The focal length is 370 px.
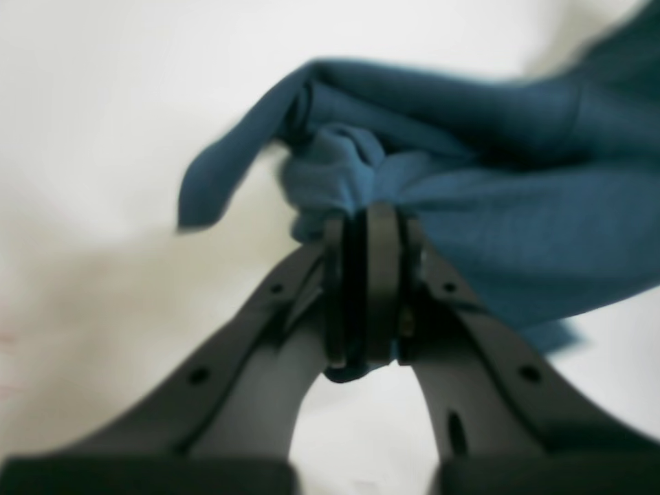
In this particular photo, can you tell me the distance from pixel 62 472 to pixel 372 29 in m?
0.370

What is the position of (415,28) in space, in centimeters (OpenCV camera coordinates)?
(7.6, -19.3, 32.5)

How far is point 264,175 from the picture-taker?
32.6cm

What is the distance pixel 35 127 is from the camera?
1.272 feet

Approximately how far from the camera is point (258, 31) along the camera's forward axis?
357 mm

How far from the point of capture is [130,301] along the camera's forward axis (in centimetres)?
32.5

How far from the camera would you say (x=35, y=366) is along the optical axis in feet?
1.073

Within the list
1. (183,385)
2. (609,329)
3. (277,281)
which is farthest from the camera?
(609,329)

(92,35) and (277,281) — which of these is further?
(92,35)

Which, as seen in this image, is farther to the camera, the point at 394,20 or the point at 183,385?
the point at 394,20

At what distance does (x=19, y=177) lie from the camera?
0.377 meters

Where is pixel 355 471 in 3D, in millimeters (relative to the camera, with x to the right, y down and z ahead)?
(18, 157, 257)

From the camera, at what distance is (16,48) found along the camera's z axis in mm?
419

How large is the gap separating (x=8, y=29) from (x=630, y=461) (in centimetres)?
59.8

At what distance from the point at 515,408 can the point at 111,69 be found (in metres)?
0.453

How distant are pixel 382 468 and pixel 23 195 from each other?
1.287 ft

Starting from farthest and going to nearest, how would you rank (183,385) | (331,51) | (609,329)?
(331,51) → (609,329) → (183,385)

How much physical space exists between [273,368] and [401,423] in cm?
21.6

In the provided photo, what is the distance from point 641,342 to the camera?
9.40 inches

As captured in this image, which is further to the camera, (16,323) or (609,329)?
(16,323)

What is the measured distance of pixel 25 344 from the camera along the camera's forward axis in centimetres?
33.3

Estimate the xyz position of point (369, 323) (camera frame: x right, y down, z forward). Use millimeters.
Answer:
(11, 20, 96)

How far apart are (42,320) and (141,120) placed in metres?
0.192
